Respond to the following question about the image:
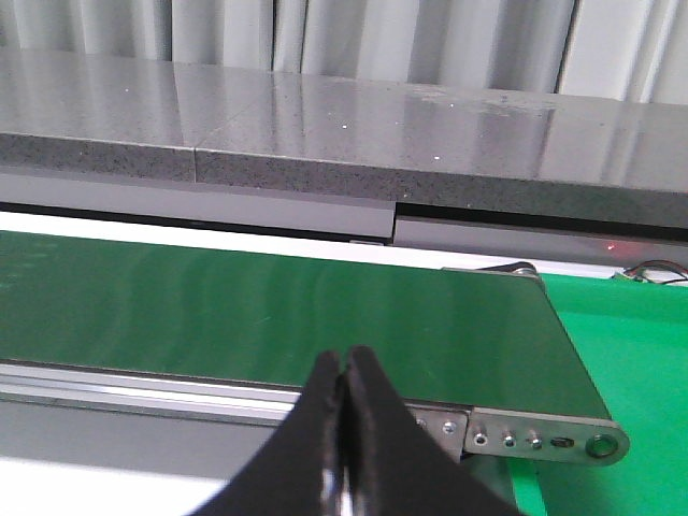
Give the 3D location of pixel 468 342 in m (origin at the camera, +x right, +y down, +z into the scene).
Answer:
(0.079, 0.060, 0.329)

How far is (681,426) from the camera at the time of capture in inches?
14.51

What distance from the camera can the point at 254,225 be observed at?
2.010 ft

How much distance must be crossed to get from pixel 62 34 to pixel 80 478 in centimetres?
109.5

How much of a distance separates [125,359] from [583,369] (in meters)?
0.262

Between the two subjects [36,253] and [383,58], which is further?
[383,58]

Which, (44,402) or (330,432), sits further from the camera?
(44,402)

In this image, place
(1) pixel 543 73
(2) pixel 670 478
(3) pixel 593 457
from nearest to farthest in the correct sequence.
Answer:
(3) pixel 593 457 → (2) pixel 670 478 → (1) pixel 543 73

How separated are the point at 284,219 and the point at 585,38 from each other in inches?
30.49

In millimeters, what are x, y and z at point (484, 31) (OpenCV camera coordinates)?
(274, -408, 1016)

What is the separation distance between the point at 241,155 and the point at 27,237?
22.2 centimetres

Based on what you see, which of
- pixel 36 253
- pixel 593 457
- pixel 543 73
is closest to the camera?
pixel 593 457

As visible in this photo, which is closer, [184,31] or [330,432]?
[330,432]

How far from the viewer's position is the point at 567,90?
1.068 m

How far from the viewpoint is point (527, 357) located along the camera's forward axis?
0.319 m

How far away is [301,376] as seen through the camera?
29.0cm

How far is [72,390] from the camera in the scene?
0.289m

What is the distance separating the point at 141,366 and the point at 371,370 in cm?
22.4

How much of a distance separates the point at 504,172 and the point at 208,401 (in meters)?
0.410

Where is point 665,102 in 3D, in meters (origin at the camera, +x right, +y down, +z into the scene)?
(0.658, -0.289, 1.080)

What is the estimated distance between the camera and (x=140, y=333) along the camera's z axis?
315 millimetres

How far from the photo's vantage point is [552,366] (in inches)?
12.32

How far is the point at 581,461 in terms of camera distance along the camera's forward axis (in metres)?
0.278
